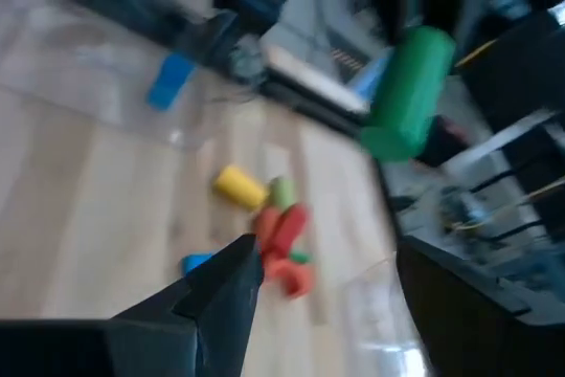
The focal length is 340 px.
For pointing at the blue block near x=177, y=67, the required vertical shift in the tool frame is up.
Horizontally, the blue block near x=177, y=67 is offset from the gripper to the left.
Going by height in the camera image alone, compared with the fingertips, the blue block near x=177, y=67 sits higher.
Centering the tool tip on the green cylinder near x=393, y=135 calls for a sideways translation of 2.9 centimetres to the right.
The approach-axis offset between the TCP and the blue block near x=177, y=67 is 32.4 centimetres.
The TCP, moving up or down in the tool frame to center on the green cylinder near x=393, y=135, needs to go 2.7 centimetres up.
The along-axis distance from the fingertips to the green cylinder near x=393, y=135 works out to 5.0 centimetres.
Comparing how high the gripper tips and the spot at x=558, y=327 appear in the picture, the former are higher.
